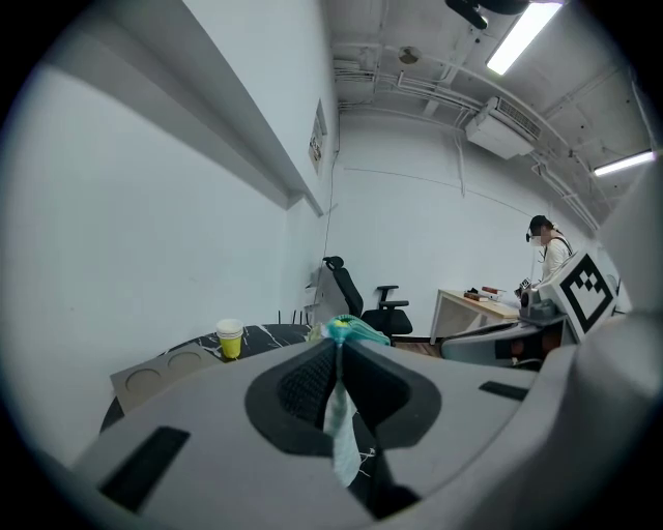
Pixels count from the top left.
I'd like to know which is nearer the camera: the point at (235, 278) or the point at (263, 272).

the point at (235, 278)

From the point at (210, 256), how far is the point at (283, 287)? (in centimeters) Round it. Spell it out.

sixty-eight centimetres

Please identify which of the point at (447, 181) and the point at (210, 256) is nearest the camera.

the point at (210, 256)

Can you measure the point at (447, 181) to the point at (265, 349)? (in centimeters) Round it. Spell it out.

two hundred forty-eight centimetres

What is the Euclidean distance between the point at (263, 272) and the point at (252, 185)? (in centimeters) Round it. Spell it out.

forty-eight centimetres

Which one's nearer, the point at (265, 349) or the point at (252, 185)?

the point at (265, 349)

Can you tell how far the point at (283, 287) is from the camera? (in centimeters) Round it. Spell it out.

one hundred twelve centimetres

